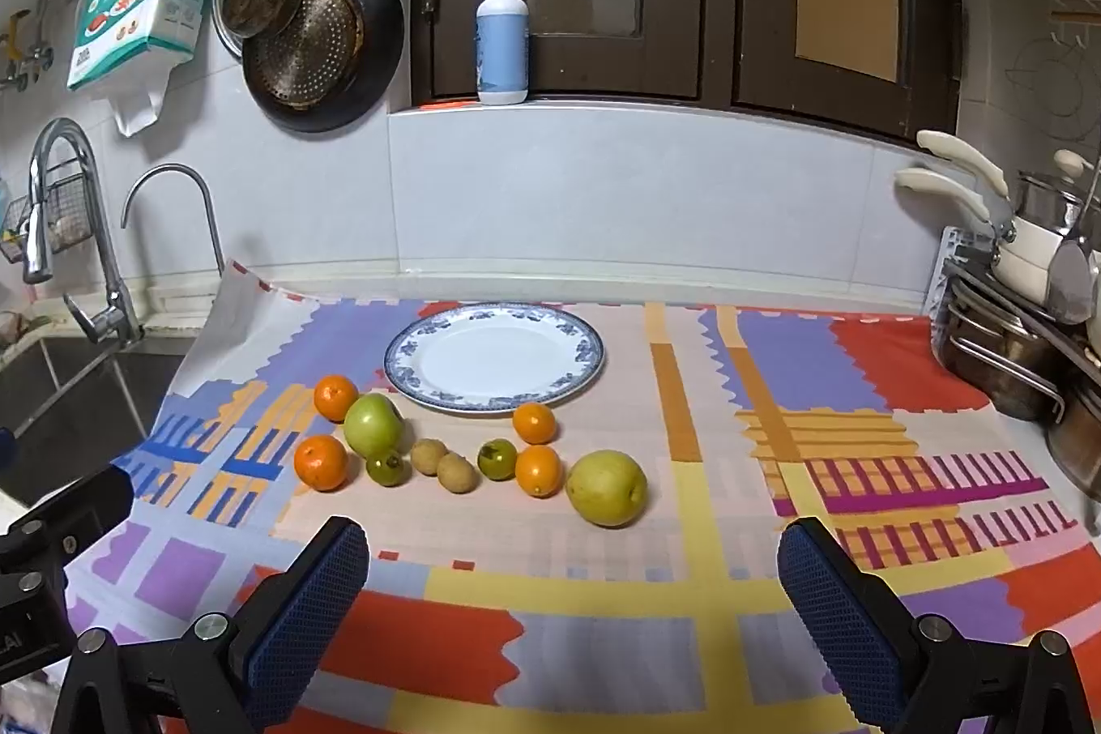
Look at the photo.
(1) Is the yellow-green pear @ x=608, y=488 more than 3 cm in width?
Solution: yes
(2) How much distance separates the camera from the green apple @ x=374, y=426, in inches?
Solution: approximately 13.2 in
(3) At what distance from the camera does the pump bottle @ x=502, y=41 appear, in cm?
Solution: approximately 45.3 cm
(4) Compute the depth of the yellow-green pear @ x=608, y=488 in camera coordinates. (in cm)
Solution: approximately 29.0 cm
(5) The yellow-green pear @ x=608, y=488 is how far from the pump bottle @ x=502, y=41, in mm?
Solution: approximately 467 mm
